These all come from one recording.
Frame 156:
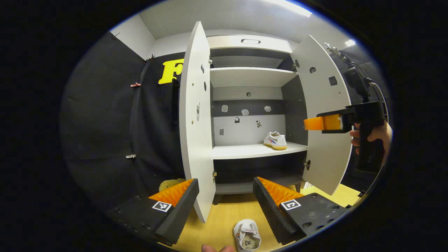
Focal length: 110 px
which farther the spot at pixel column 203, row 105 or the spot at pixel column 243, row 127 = spot at pixel column 243, row 127
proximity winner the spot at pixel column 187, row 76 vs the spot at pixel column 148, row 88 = spot at pixel column 187, row 76
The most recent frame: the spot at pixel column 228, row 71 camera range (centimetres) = 49.0
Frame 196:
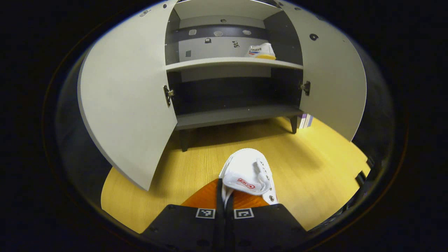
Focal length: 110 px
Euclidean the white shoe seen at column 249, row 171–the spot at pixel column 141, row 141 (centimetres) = 17.1
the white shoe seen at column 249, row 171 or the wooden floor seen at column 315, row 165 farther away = wooden floor
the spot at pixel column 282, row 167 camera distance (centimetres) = 27.3
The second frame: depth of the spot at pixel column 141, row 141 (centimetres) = 13.8
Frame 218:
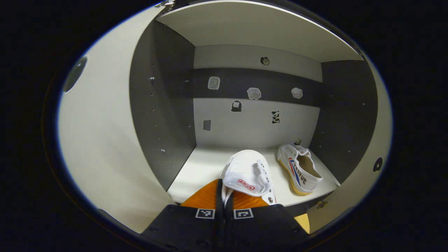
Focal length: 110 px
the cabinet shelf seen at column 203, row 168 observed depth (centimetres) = 31.8
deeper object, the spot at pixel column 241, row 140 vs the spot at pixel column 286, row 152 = spot at pixel column 241, row 140
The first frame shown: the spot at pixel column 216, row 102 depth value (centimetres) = 72.5
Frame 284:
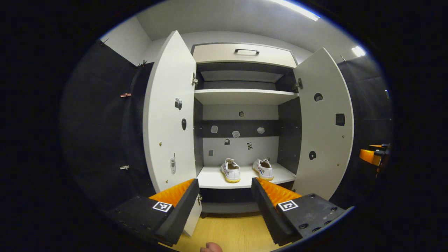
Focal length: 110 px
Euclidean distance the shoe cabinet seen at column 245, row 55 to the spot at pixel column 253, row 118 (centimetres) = 42.9
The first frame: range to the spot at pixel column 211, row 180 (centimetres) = 38.2
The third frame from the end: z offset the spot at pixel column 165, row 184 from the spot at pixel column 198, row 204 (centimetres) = 17.2
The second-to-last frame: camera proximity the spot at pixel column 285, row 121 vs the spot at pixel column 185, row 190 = spot at pixel column 185, row 190
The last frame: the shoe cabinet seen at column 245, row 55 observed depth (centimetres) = 41.2
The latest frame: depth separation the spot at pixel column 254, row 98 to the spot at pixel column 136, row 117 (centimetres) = 22.9
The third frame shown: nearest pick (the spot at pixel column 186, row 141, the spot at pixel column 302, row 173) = spot at pixel column 302, row 173
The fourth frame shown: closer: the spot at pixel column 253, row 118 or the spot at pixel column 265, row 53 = spot at pixel column 265, row 53
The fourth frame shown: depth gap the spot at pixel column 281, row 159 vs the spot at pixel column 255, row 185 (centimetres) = 48.8
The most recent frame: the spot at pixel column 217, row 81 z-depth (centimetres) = 68.3
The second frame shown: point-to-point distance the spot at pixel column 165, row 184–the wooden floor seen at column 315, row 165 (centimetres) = 46.5
